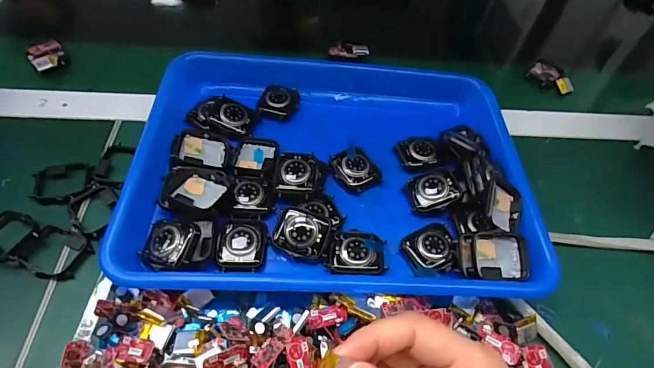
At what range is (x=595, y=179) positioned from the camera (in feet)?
1.313

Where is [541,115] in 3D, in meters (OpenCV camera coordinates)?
(0.240, -0.076, 0.446)

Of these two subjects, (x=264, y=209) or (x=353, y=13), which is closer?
(x=264, y=209)

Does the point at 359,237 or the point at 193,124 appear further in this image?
the point at 193,124

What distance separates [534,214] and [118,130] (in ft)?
1.269

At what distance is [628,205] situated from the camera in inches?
14.81

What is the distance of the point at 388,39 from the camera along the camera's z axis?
91.82 inches

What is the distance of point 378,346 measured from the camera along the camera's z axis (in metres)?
0.173

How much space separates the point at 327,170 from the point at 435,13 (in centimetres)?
217.1

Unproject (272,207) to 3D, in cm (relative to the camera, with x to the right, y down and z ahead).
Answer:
(-4.5, 1.9, 32.6)

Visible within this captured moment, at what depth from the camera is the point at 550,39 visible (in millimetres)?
1660

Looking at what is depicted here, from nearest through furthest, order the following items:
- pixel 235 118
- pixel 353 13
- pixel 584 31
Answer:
pixel 235 118 < pixel 584 31 < pixel 353 13

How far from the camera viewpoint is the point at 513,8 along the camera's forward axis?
1.730 meters

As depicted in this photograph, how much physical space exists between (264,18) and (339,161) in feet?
3.473

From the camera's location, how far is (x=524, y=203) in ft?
1.079

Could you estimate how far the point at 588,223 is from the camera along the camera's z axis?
368mm

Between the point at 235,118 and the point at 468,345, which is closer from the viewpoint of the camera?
the point at 468,345

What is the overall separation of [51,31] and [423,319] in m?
1.689

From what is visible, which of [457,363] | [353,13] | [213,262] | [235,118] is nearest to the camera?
[457,363]

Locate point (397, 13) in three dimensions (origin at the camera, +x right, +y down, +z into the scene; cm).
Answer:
(39.5, -95.4, 223.5)

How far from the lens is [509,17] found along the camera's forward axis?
5.751ft

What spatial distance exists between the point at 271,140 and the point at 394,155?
0.115m

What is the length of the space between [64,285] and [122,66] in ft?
1.017
